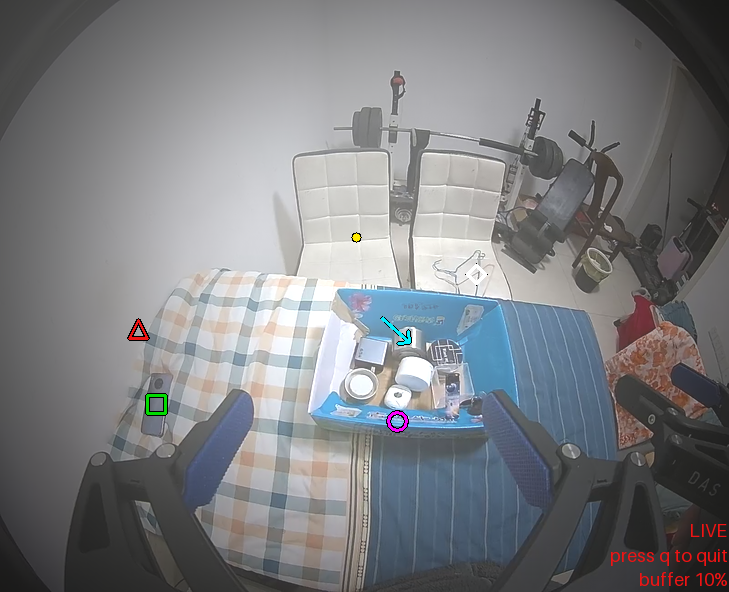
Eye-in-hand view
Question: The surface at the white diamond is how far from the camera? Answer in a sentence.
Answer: The estimated depth of the surface at the white diamond from the camera is 1.125 meters.

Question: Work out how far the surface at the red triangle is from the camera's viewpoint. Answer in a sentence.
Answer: The depth of the surface at the red triangle is 0.510 meters.

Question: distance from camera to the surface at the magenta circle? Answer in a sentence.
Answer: From where the picture was taken, the surface at the magenta circle is about 0.408 meters away.

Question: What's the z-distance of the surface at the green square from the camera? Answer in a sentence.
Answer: The surface at the green square is at a depth of 0.489 meters.

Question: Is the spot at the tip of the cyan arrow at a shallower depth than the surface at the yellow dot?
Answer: Yes.

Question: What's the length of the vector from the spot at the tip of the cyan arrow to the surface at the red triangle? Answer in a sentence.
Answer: Between the spot at the tip of the cyan arrow and the surface at the red triangle, the distance is 0.636 meters.

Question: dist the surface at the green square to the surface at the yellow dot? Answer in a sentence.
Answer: The estimated distance from the surface at the yellow dot to the surface at the green square is 1.045 meters.

